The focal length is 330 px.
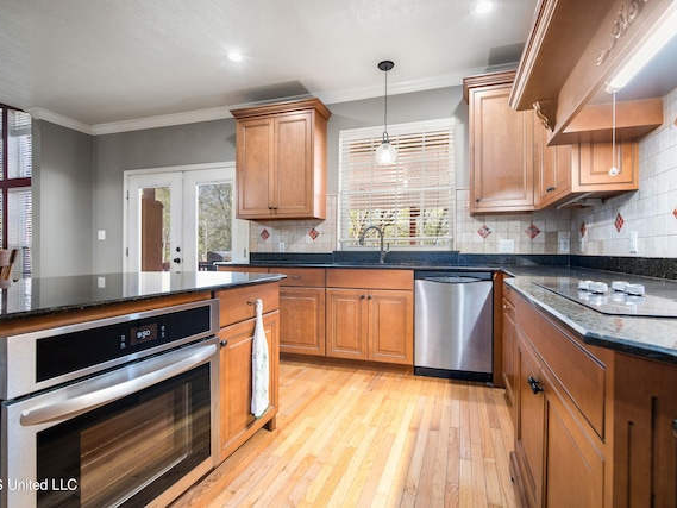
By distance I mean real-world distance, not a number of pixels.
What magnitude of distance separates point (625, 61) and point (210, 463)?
2.04 m

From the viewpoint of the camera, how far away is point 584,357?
0.70 meters

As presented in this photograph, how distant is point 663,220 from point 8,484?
8.26 ft

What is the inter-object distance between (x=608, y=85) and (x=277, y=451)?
2105 mm

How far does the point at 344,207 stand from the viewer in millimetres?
3520

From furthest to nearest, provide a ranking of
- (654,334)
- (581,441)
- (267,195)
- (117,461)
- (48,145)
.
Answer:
(48,145) > (267,195) > (117,461) > (581,441) > (654,334)

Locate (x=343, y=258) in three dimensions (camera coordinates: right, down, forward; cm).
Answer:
(6, 5, 349)

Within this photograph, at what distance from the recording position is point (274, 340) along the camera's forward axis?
74.2 inches

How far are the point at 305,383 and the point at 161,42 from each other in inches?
117

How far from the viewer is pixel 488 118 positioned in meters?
2.72

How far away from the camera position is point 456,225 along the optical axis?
3.13 m

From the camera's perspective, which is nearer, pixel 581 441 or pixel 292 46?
pixel 581 441

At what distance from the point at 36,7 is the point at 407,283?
333 centimetres

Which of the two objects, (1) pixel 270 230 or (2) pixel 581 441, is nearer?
(2) pixel 581 441

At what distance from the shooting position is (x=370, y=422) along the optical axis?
1.99m

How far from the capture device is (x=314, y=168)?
3313 mm

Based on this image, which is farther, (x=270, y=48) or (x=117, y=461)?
(x=270, y=48)

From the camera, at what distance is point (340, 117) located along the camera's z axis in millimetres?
3518

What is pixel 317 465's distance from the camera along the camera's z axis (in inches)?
63.0

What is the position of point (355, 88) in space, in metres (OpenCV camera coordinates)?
(0.18, -1.68, 3.38)

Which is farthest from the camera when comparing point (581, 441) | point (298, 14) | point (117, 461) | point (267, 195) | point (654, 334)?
point (267, 195)

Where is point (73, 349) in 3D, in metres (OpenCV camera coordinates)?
(-0.71, 0.26, 0.93)

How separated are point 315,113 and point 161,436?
2.94m
